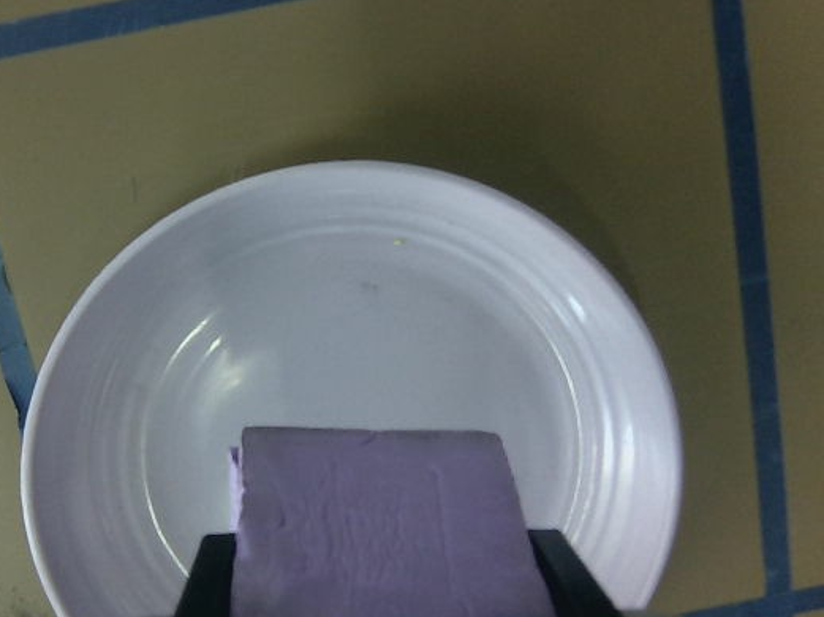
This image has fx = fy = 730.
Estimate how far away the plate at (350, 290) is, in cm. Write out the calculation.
Real size: about 19.1 cm
Edge pixels: (27, 425), (665, 368)
Size in the image = sqrt((665 - 27)^2 + (425 - 368)^2) = 641 px
Depth = focal length * real size / size in the image = 730 * 19.1 / 641 = 21.8 cm
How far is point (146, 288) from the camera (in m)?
0.216
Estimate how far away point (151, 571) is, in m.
0.243
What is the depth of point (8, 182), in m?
0.227
